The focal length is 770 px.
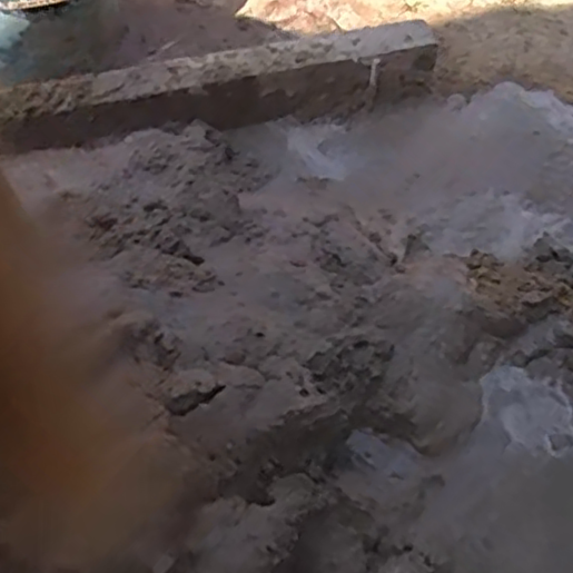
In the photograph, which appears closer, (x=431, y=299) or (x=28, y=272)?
(x=28, y=272)

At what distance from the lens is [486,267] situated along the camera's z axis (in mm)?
1063

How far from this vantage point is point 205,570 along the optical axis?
72.3 centimetres

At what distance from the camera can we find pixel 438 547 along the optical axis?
0.834 metres

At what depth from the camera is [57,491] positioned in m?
0.716

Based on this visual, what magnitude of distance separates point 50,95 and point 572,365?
0.812 m

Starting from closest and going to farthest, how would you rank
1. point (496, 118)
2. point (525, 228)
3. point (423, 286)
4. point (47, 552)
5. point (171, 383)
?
point (47, 552), point (171, 383), point (423, 286), point (525, 228), point (496, 118)

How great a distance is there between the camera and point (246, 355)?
84.5 centimetres

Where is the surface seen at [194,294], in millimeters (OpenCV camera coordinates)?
(-106, 8, 898)

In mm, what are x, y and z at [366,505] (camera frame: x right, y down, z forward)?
(84, 226, 822)

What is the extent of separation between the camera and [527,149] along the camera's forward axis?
4.107 ft

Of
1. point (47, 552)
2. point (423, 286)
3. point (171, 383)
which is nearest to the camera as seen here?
point (47, 552)

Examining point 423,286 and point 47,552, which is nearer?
point 47,552

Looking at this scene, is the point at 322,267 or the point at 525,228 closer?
the point at 322,267

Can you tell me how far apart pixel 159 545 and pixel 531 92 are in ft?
3.237

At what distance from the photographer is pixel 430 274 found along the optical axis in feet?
3.290

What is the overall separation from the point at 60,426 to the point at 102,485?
69mm

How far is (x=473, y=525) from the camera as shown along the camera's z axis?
33.59 inches

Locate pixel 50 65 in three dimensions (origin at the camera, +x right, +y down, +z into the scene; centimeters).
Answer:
(-37.9, -35.6, 122.9)

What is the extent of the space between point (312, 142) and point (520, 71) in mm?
450

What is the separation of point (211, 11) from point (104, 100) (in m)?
0.387

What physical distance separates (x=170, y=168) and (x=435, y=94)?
0.519 meters

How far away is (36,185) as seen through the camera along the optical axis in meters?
1.050
